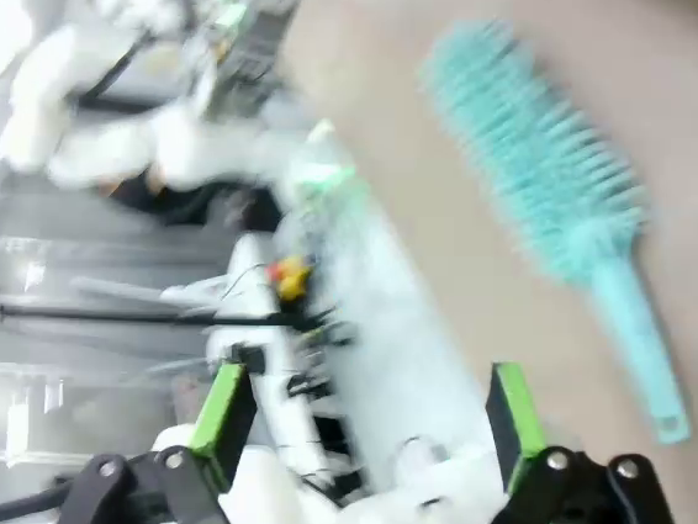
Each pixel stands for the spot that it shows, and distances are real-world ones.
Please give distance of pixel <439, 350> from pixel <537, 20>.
Around 50.5 cm.

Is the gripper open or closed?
The gripper is open.

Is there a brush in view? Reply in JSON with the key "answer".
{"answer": "yes"}

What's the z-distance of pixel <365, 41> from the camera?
66.5 cm, roughly.

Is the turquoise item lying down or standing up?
It is lying down on the surface.

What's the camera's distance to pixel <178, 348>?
That's 333.6 cm.

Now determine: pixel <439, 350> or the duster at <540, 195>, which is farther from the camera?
It's pixel <439, 350>.

